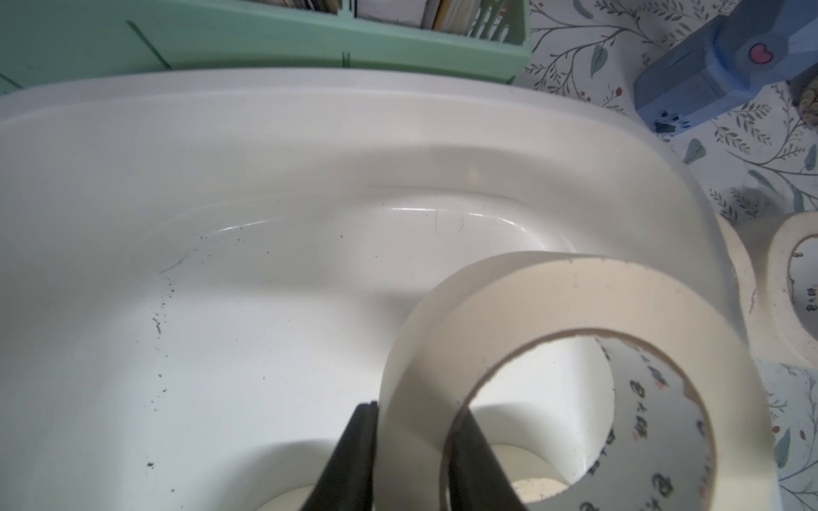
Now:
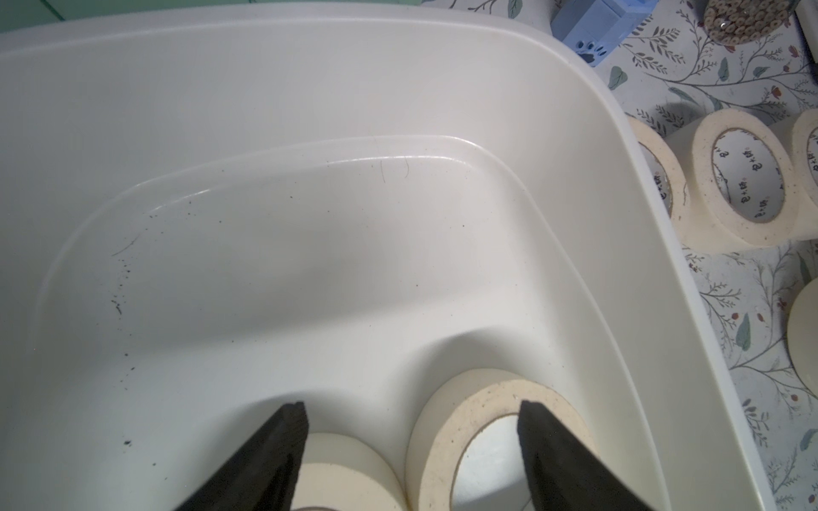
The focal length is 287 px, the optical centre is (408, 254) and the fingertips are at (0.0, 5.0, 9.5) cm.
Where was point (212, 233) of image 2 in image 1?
[260, 263]
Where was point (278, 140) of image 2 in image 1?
[341, 182]
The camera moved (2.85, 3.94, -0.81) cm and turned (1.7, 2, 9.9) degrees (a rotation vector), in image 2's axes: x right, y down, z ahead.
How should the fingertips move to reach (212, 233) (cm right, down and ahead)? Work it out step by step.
Match in image 1: (260, 263)
Lens distortion: small
Without the rotation = (260, 263) rotated by (-1.7, -2, -9.9) degrees = (251, 298)
Shift in y = 298 - 233 = 65 px
Pixels from centre = 298 - 254 = 44 px
Depth = (focal length * move down - pixels from centre * move ahead) / shift = (287 * 3.94 - 44 * (-0.81)) / 65 = (1130.78 - (-35.64)) / 65 = 1166.42 / 65 = 17.9 cm
Right of the camera = (x - centre x) * depth / focal length = (212 - 408) * 17.9 / 287 = -12.2 cm
Down from the camera = (y - centre y) * depth / focal length = (233 - 254) * 17.9 / 287 = -1.3 cm
From the fingertips = (right, down, depth) - fingertips = (-12.2, -1.3, 17.9) - (0.0, 5.0, 9.5) = (-12.2, -6.3, 8.4) cm
Between the fingers? no
